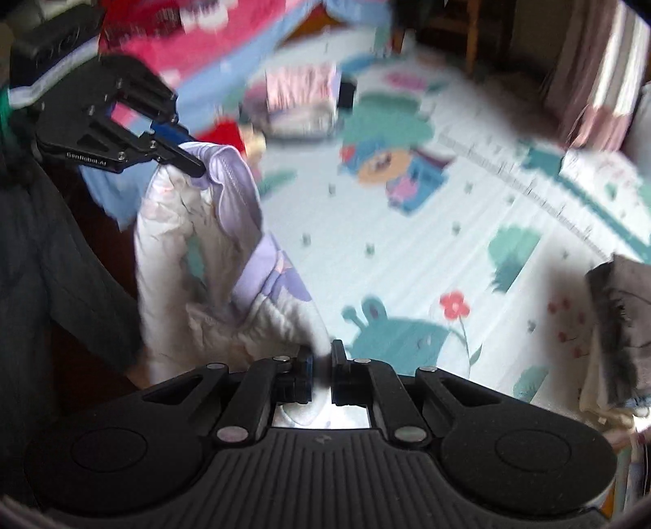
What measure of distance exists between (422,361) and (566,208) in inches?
23.71

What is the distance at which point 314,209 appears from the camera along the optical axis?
0.694 meters

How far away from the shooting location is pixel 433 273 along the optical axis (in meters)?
0.575

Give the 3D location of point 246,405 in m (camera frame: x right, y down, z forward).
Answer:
(-0.017, 0.031, 0.065)

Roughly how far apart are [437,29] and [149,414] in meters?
1.682

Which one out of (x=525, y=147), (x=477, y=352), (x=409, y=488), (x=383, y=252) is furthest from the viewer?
(x=525, y=147)

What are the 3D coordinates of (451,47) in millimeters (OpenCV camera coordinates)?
(641, -1101, 1055)

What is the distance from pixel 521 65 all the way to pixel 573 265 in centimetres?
108.3

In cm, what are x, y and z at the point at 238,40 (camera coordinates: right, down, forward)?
(-24.4, -70.1, 68.1)

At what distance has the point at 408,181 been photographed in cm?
70.2

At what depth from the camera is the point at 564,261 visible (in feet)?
1.756

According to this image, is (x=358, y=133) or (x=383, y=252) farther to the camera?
(x=358, y=133)

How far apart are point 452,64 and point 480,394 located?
60.11 inches

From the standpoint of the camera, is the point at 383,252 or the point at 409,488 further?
the point at 383,252

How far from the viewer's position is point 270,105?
62.8 centimetres

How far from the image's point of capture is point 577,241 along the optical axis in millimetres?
553

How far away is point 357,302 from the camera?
56.8 cm

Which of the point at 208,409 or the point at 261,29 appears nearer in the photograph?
the point at 208,409

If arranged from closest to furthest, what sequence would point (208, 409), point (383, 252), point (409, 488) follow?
point (409, 488) < point (208, 409) < point (383, 252)

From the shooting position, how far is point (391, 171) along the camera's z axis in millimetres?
726

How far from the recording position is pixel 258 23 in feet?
2.201

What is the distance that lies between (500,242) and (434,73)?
88.8 cm

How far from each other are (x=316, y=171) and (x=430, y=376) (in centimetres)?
74.1
